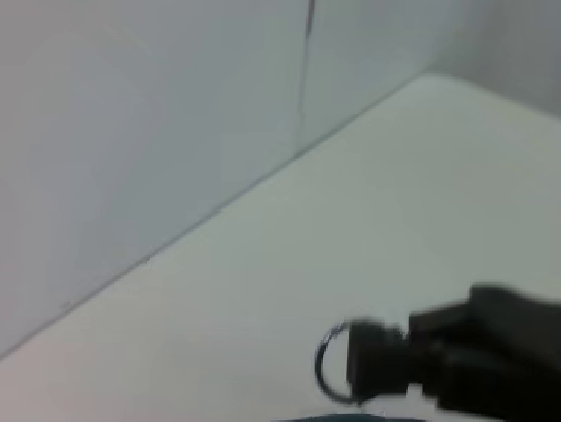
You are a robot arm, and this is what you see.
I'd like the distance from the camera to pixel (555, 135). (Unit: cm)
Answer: 75.9 cm.
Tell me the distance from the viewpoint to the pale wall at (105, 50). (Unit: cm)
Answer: 46.1 cm.
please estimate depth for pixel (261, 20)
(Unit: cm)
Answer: 55.7 cm.
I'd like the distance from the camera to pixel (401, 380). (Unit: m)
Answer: 0.371 m.
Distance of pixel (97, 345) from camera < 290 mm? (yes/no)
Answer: No.
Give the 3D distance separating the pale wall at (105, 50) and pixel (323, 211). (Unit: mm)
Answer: 230 mm.
